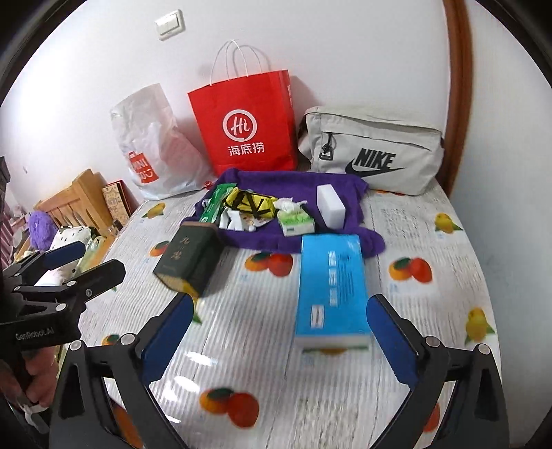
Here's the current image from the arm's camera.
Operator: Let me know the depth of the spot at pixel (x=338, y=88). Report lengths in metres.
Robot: 0.455 metres
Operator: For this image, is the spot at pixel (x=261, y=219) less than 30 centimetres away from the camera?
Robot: No
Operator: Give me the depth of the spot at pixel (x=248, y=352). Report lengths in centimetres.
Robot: 25.6 centimetres
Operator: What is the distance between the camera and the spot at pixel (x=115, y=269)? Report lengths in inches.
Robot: 4.6 inches
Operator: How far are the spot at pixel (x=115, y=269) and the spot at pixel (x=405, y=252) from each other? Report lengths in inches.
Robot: 15.9 inches
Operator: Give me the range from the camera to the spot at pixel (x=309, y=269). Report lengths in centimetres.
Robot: 27.5 centimetres
